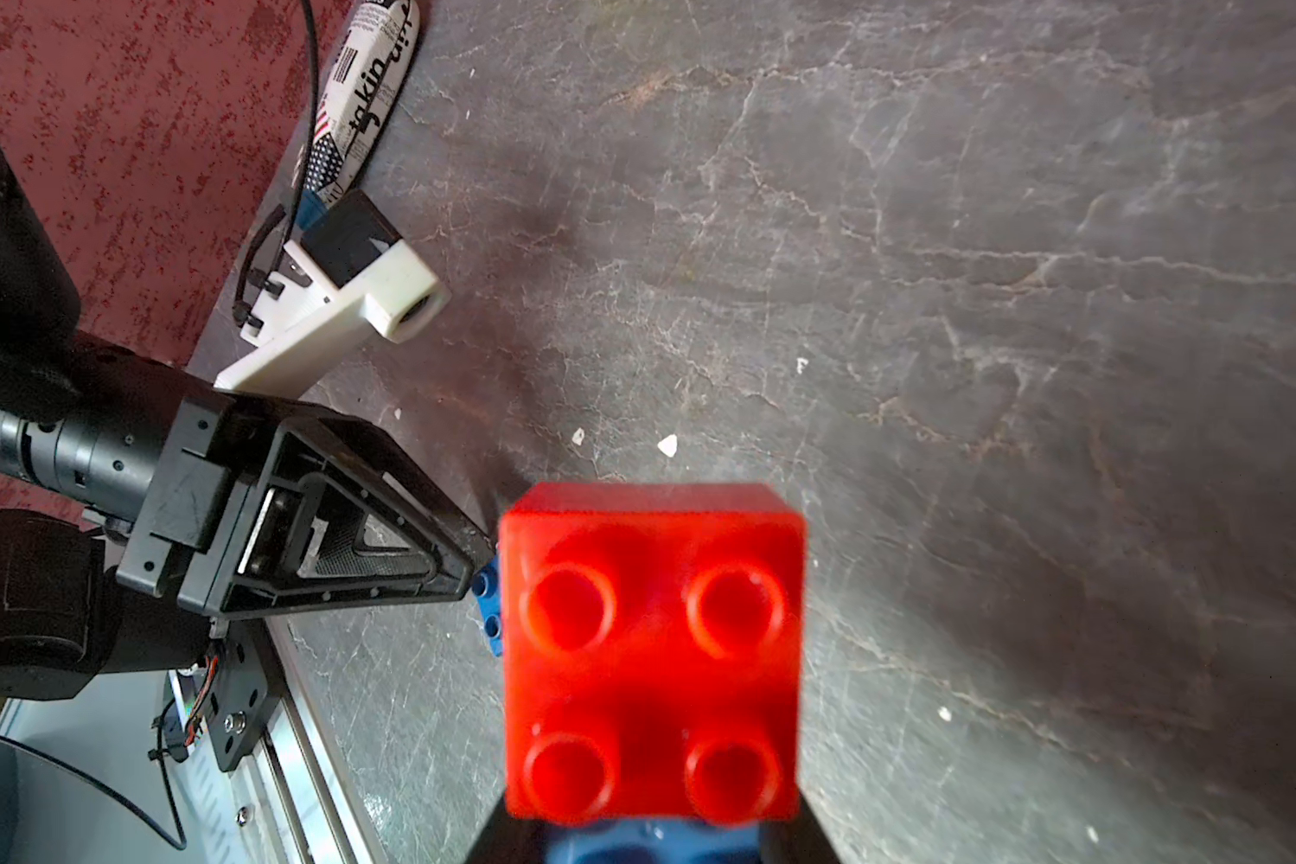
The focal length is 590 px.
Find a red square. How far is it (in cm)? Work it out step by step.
Position in the image: (649, 575)
Edge pixels: (505, 654), (800, 654)
Apparent span = 800 - 505 = 295 px
Physical span: about 3.1 cm
Depth = focal length * physical span / apparent span = 590 * 3.1 / 295 = 6.2 cm
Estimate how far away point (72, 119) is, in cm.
46.7
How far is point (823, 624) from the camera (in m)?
0.19
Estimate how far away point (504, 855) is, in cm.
7.1
